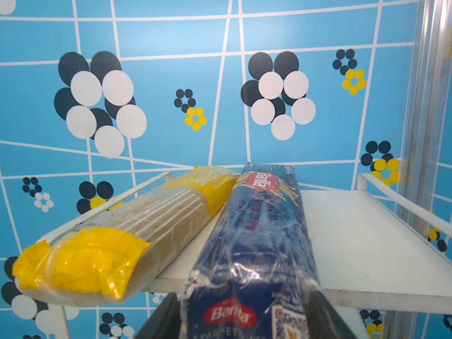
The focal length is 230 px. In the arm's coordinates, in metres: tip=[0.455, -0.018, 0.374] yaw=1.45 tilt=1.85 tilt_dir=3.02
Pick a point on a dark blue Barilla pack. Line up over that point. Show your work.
Dark blue Barilla pack: at (251, 283)
Going straight down, the gripper lands at: (241, 304)
Error right in the image ≈ 0.005 m
Error up in the image ≈ 0.004 m
Image right, in the arm's axes = (cos(yaw), sin(yaw)) = (cos(1.45), sin(1.45)) = (0.121, 0.993)
Image up, in the arm's axes = (-sin(yaw), cos(yaw)) = (-0.993, 0.121)
Move = error right × image right + error up × image up = 0.005 × (0.121, 0.993) + 0.004 × (-0.993, 0.121) = (-0.003, 0.005) m
Target = tip + move = (0.455, -0.018) + (-0.003, 0.005) = (0.452, -0.013) m
Distance to move = √((-0.003)² + 0.005²) = 0.006 m
Lined up before the move (within 0.02 m)? 0.006 < 0.02, so yes
